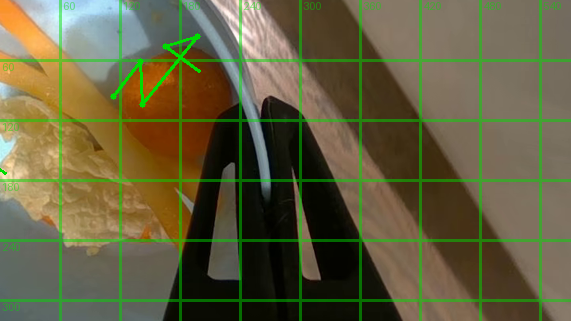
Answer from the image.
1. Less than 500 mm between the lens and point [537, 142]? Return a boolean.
true
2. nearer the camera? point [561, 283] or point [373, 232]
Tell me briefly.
I'd say point [561, 283].
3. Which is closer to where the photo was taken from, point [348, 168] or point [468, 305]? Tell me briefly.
It's point [348, 168].
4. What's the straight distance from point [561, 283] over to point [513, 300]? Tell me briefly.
Roughly 285 mm.
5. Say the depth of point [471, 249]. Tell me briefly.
Approximately 732 mm.
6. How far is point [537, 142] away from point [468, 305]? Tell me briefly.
Roughly 483 mm in a straight line.
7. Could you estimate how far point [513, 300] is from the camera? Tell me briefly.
Approximately 782 mm.
